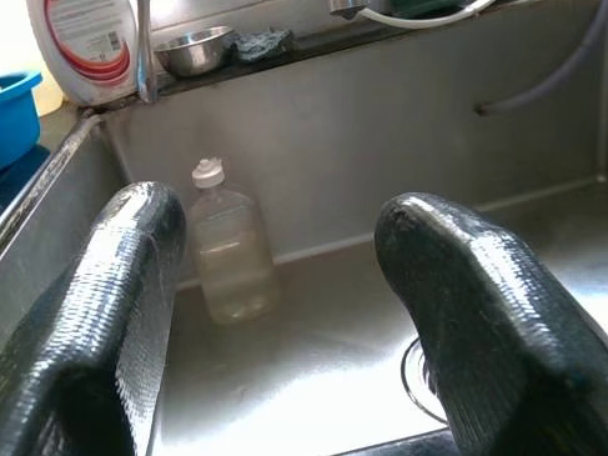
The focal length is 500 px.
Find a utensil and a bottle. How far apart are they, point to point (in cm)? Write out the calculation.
Utensil: at (197, 53), depth: about 48.5 cm
Bottle: at (231, 246), depth: about 50.0 cm
Gap across the image: about 19.3 cm
Depth gap = 50.0 - 48.5 = 1.5 cm
Distance = sqrt(gap across the image^2 + depth gap^2) = sqrt(19.3^2 + 1.5^2) = 19.4 cm
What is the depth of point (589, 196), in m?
0.565
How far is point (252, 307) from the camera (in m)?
0.525
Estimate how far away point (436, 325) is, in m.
0.082
